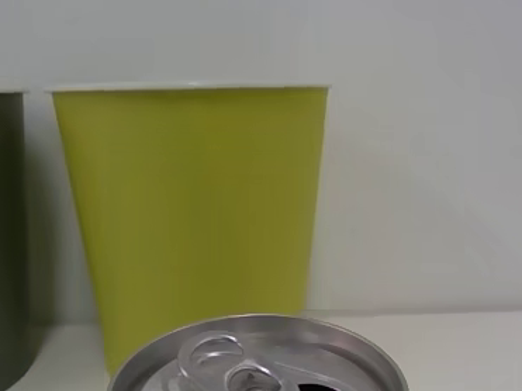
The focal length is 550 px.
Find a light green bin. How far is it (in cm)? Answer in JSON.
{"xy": [169, 210], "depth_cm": 34.3}
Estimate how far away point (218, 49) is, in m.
0.479
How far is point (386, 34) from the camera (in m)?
0.484
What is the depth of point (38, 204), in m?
0.512
